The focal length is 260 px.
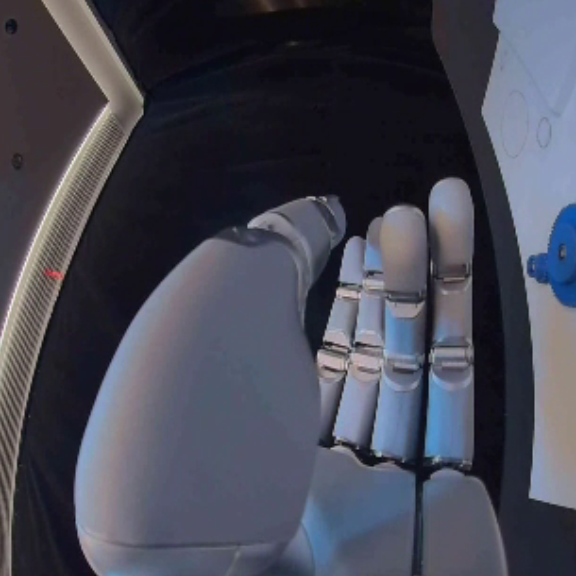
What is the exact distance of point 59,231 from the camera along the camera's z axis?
118.2cm

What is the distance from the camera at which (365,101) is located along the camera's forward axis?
86.3 cm

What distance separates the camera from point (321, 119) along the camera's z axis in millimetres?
898

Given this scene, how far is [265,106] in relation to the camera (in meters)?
1.02

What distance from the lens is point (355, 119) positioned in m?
0.85

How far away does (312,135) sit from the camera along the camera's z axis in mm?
892

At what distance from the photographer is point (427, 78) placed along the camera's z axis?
2.625 feet

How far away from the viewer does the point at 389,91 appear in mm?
839

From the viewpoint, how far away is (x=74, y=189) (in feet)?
4.21
